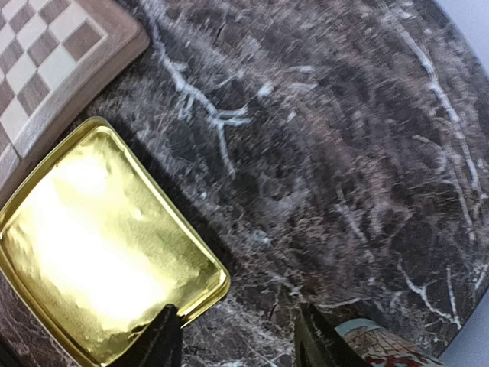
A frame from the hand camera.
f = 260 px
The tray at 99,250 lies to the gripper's left.
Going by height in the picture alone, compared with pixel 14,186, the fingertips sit lower.
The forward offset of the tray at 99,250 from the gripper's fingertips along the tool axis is 0.085m.
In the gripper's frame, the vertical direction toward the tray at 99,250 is down.
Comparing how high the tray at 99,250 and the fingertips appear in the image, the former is higher.
